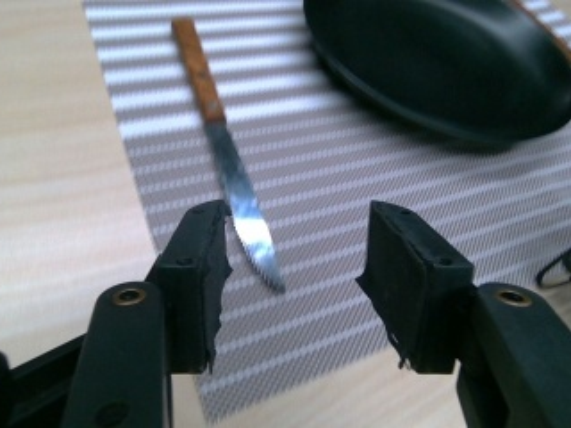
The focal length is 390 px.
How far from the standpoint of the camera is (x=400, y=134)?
0.859ft

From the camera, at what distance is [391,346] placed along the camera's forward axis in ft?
0.602

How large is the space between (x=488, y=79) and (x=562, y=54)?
0.202 feet

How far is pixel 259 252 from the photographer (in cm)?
19.4

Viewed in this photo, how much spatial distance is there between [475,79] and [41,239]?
31.3cm

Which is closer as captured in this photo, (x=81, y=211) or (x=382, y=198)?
(x=81, y=211)

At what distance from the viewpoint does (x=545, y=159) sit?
28.0 centimetres

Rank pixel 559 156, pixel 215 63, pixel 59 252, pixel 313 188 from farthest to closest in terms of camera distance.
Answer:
pixel 559 156 → pixel 215 63 → pixel 313 188 → pixel 59 252

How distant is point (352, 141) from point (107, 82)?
0.514 feet

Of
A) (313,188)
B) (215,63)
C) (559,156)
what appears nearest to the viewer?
(313,188)

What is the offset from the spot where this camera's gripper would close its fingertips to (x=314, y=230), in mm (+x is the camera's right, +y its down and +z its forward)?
(12, 2, 94)

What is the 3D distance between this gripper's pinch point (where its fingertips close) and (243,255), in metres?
0.083

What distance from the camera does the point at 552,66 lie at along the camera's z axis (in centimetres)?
30.7

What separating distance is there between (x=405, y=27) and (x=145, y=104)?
222 millimetres

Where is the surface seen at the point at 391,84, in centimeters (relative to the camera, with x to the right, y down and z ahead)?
(7.5, -9.2, 27.8)

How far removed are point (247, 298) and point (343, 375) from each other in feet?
0.179

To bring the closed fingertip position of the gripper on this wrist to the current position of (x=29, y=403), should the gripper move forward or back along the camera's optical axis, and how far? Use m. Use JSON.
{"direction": "back", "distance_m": 0.055}

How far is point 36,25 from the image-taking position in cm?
24.6

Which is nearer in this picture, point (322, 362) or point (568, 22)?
point (322, 362)

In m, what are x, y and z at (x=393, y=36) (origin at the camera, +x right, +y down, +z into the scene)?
(0.086, -0.141, 0.312)

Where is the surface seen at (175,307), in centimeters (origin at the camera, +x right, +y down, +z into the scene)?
(-2.1, 1.8, 7.5)

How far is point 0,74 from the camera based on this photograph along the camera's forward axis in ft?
0.718

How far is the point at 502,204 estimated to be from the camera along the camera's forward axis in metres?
0.248

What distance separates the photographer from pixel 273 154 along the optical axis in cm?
23.0

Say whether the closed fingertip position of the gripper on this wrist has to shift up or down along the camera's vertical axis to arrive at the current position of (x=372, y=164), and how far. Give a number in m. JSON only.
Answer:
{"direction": "up", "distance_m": 0.038}

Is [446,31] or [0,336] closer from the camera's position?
[0,336]

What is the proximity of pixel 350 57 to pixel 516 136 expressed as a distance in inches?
4.79
